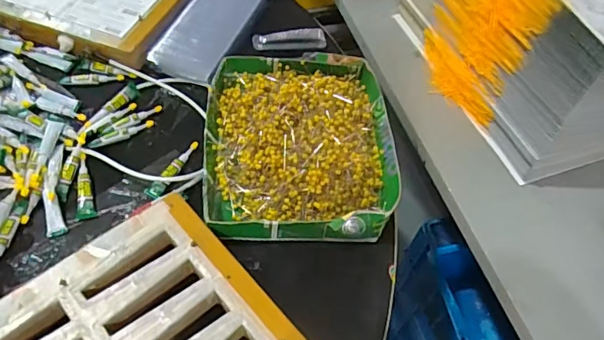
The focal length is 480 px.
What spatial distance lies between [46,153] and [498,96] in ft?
1.748

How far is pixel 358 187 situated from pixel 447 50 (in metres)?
0.253

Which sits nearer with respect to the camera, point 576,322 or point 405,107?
point 576,322

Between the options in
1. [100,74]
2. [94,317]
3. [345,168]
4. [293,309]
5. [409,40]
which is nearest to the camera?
[94,317]

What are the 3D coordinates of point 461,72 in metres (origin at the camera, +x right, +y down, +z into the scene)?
(0.208, -0.128, 0.633)

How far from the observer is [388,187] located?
1.781 feet

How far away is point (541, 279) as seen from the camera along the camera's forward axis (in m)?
0.523

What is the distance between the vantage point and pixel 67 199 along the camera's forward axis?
52.9 centimetres

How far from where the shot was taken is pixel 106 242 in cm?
46.6

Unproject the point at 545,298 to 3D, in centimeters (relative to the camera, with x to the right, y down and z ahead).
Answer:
(25.4, 13.4, 50.3)

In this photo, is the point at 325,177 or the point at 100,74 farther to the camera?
the point at 100,74

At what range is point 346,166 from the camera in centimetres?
53.5

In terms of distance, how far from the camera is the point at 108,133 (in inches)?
22.80

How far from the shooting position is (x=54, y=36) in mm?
646

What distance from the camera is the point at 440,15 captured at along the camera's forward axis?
0.656 meters

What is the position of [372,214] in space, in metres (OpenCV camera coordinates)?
(0.073, 0.047, 0.503)

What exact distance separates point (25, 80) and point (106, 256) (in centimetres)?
31.4

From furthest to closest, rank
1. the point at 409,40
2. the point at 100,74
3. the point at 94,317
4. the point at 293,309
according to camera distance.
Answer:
the point at 409,40 → the point at 100,74 → the point at 293,309 → the point at 94,317

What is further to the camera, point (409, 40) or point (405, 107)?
point (409, 40)

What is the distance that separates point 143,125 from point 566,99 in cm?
48.2

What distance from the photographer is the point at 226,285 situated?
17.63 inches

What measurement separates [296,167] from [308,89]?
113mm

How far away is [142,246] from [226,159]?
141 millimetres
